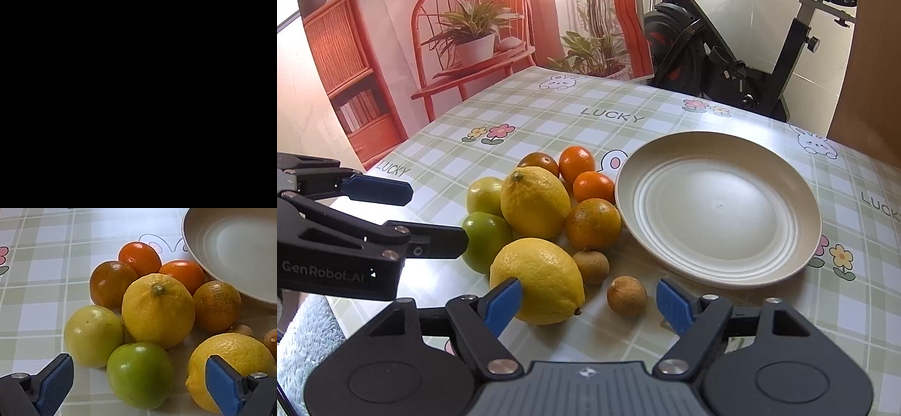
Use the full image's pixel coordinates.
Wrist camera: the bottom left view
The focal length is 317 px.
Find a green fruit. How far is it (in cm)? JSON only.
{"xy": [140, 375], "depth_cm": 19.3}
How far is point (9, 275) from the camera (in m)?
0.307
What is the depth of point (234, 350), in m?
0.191
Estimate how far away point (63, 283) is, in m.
0.301
